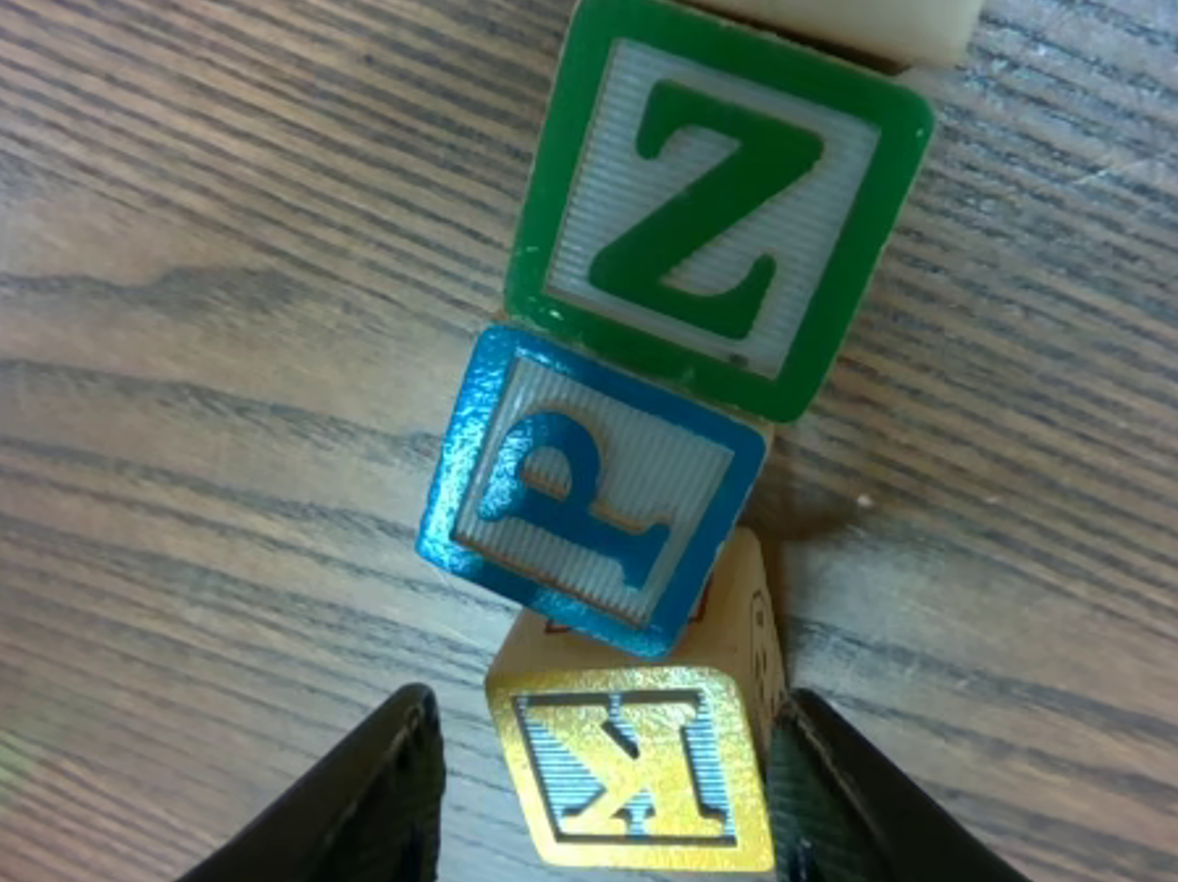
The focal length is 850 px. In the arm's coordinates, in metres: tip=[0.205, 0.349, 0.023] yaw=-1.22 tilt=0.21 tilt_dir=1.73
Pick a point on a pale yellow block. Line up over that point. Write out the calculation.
Pale yellow block: at (885, 3)
Going straight down, the gripper lands at: (599, 734)
Gap right in the picture ≈ 0.021 m
Gap up in the picture ≈ 0.073 m
Picture right, in the arm's axes = (cos(yaw), sin(yaw)) = (cos(-1.22), sin(-1.22)) = (0.344, -0.939)
Picture up, in the arm's axes = (-sin(yaw), cos(yaw)) = (0.939, 0.344)
Move = gap right * picture right + gap up * picture up = 0.021 * (0.344, -0.939) + 0.073 * (0.939, 0.344) = (0.076, 0.005) m
Target = tip + move = (0.205, 0.349) + (0.076, 0.005) = (0.281, 0.354) m
Length of the move = sqrt(0.076^2 + 0.005^2) = 0.076 m
Lined up to begin with (within 0.02 m)? 0.076 >= 0.02, so no
